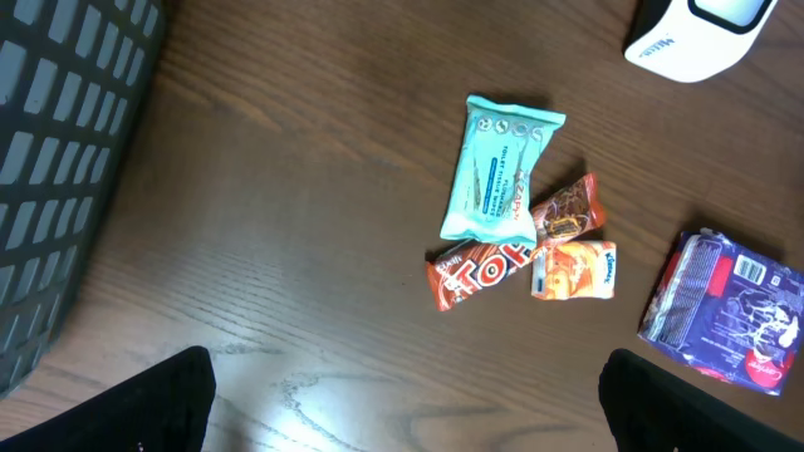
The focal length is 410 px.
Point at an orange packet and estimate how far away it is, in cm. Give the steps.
Location: (573, 265)
Opposite edges: (533, 270), (614, 270)
Size in pixels = 614 - 533 = 81 px
Actual size ~ 7.4 cm
Depth = focal length * actual size / size in pixels = 410 * 7.4 / 81 = 37.5 cm
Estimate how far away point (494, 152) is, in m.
0.348
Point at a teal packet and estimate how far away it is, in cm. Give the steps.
Location: (509, 129)
Opposite edges: (489, 242), (517, 106)
Size in pixels = sqrt((517 - 489)**2 + (242 - 106)**2) = 139 px
Actual size ~ 12.1 cm
Depth = focal length * actual size / size in pixels = 410 * 12.1 / 139 = 35.7 cm
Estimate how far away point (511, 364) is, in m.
0.400
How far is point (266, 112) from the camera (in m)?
0.346
